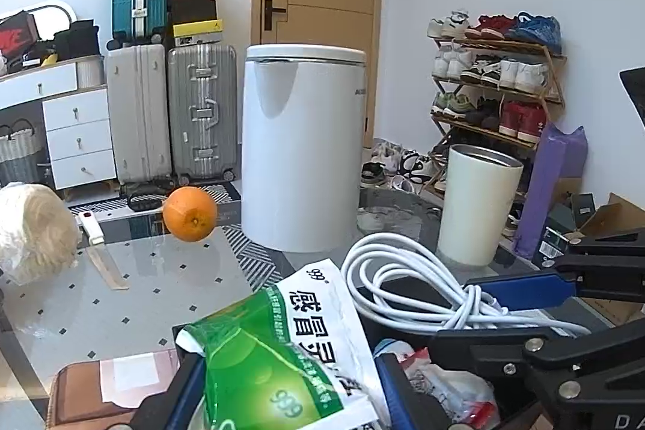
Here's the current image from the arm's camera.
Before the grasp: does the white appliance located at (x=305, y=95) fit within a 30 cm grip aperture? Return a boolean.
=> true
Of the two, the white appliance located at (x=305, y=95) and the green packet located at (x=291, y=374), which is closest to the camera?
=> It's the green packet.
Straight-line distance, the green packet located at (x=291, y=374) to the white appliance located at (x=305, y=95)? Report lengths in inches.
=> It's about 12.1 in.
